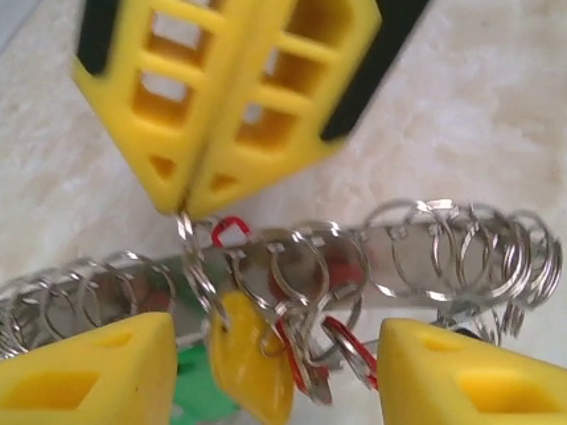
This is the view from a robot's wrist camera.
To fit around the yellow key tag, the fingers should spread 1.6 cm.
